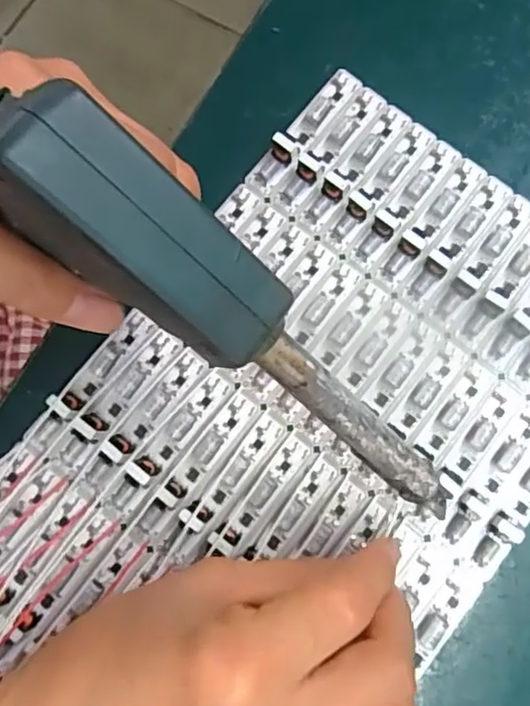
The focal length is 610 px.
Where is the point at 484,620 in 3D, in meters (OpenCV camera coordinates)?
(0.092, 0.110, 0.250)

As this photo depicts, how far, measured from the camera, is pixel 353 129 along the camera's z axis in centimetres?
28.2

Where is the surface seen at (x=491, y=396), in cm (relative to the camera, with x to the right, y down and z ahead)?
(10.0, 1.8, 25.9)

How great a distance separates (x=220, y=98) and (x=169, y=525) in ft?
0.651

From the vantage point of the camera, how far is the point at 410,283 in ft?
0.884

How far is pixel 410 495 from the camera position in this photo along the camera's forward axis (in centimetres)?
20.5

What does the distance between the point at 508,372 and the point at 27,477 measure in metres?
0.212

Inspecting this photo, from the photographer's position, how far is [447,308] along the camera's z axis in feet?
0.867

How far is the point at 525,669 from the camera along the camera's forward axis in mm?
242

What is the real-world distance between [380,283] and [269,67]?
0.403 ft

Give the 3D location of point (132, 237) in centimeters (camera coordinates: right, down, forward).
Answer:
(-3.1, -2.9, 15.4)

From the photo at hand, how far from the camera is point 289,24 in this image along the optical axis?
0.299m

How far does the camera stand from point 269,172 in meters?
0.284

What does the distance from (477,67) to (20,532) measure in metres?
0.297

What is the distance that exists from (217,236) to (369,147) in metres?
0.145

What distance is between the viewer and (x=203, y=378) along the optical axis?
0.921 feet

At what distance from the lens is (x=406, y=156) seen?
278 mm

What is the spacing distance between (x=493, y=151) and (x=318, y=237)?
0.308 ft
